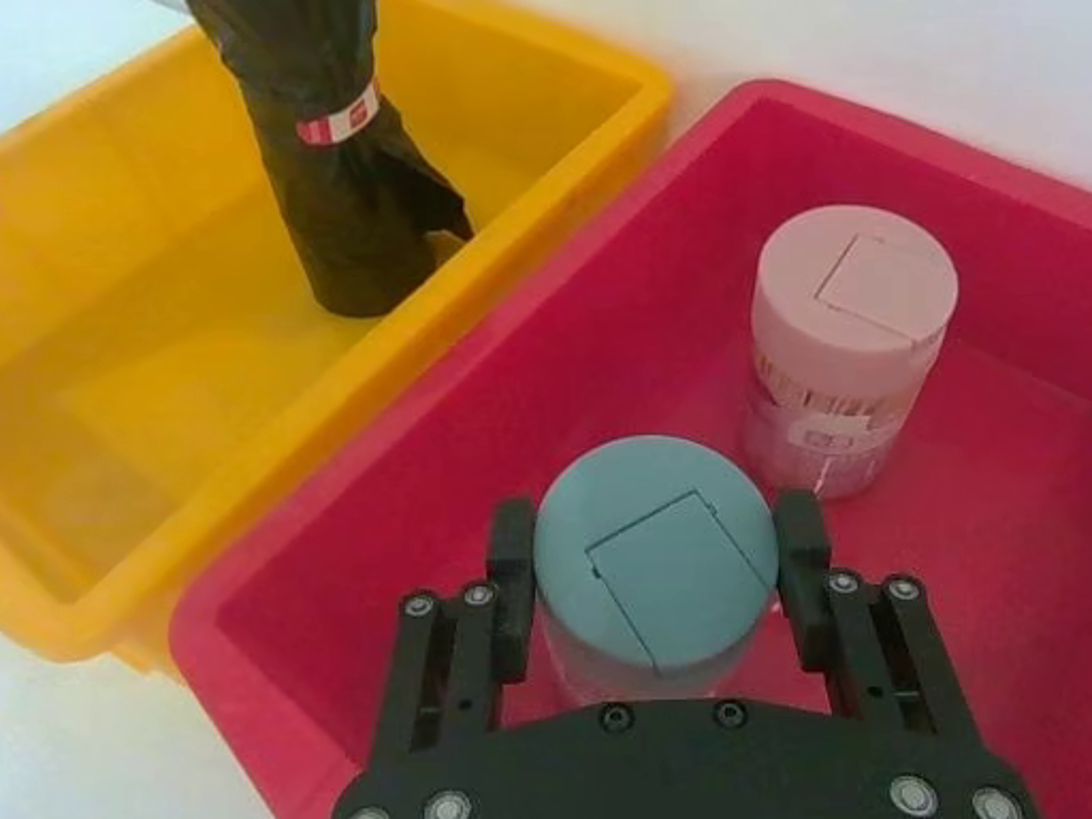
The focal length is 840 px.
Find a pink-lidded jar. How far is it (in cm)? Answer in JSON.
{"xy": [852, 333], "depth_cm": 19.9}
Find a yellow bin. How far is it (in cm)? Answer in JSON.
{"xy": [65, 540], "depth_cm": 26.1}
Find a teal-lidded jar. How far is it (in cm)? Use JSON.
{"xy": [651, 557], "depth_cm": 16.6}
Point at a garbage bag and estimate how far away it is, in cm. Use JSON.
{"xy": [310, 90], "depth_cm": 23.1}
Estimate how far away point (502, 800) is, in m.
0.100
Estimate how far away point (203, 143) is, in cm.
32.7
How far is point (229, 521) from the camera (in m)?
0.190
